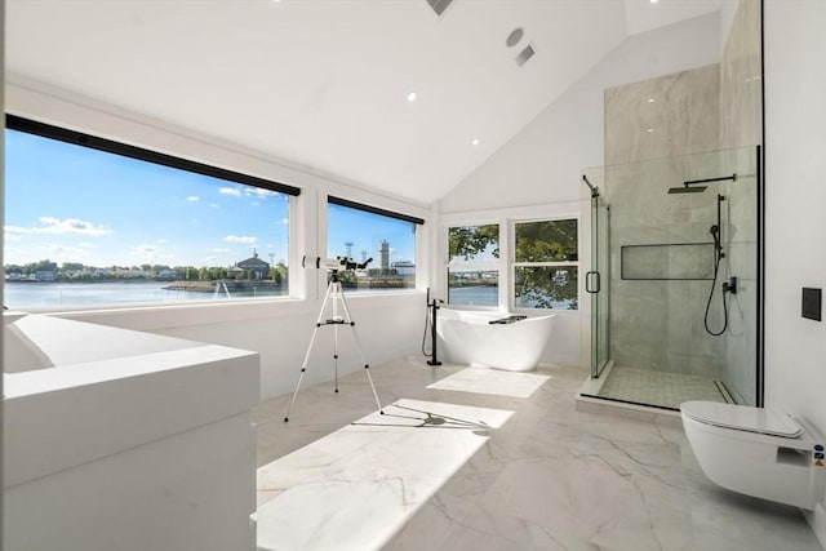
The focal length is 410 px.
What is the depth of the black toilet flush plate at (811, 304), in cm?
172.1
